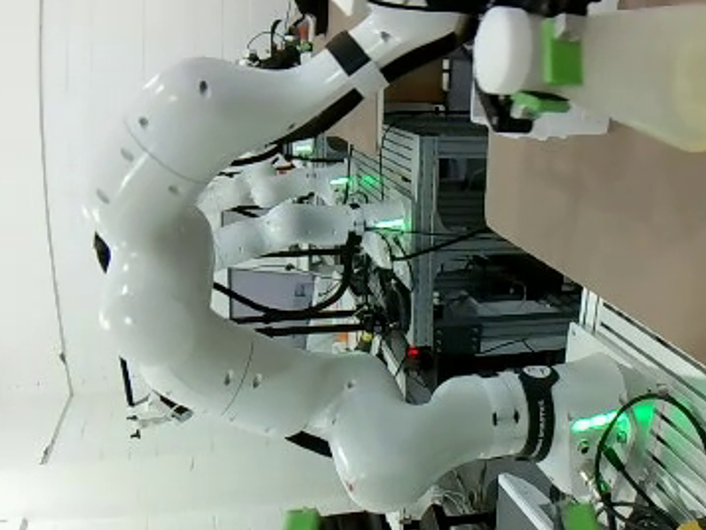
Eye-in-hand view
The surface at (x=358, y=194) is how far from the camera? Tell me briefly.
Answer: The range from the camera to the surface at (x=358, y=194) is 2.41 m.
Depth of the surface at (x=345, y=299) from the viewer? Tell me briefly.
Answer: The surface at (x=345, y=299) lies at roughly 2.40 m from the camera.
More than 10 m between the camera and the surface at (x=78, y=277)? True or false?
Answer: False
How far off is the surface at (x=556, y=12) from the surface at (x=24, y=487)? Tell me briefly.
Answer: As the crow flies, the surface at (x=24, y=487) to the surface at (x=556, y=12) is 3.87 m.
